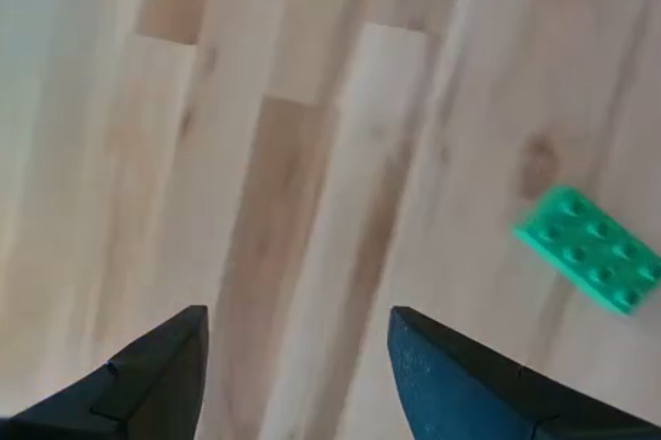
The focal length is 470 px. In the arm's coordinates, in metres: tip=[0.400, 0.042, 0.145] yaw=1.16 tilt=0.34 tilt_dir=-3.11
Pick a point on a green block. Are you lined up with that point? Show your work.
Green block: at (594, 248)
Spot straight below the gripper: (323, 270)
Offset right in the picture ≈ 0.130 m
Offset up in the picture ≈ 0.014 m
Picture right, in the arm's axes = (cos(yaw), sin(yaw)) = (cos(1.16), sin(1.16)) = (0.399, 0.917)
Picture up, in the arm's axes = (-sin(yaw), cos(yaw)) = (-0.917, 0.399)
Move = offset right · picture right + offset up · picture up = 0.130 · (0.399, 0.917) + 0.014 · (-0.917, 0.399) = (0.039, 0.125) m
New position = tip + move = (0.400, 0.042) + (0.039, 0.125) = (0.439, 0.167) m
Length of the move = √(0.039² + 0.125²) = 0.131 m
Lined up (within 0.02 m)? 0.131 ≥ 0.02, so no
